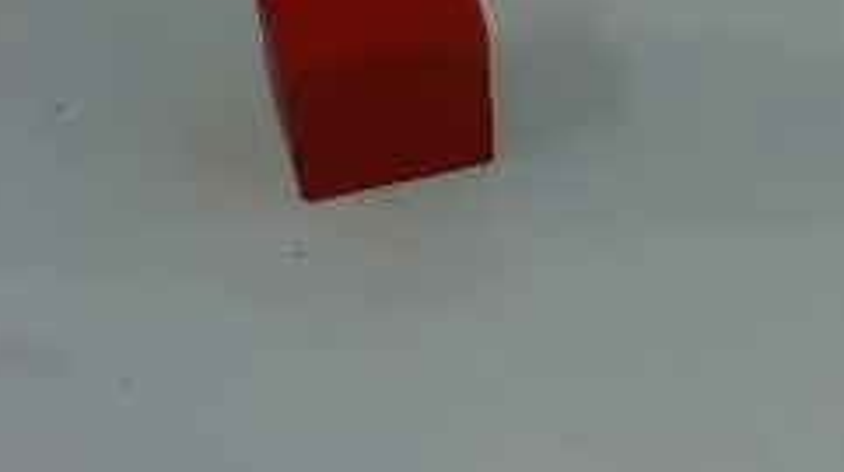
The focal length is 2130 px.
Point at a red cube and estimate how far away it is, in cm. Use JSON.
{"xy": [372, 19], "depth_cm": 49.3}
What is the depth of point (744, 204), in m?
0.518
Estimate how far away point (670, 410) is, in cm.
47.9
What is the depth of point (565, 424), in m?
0.477
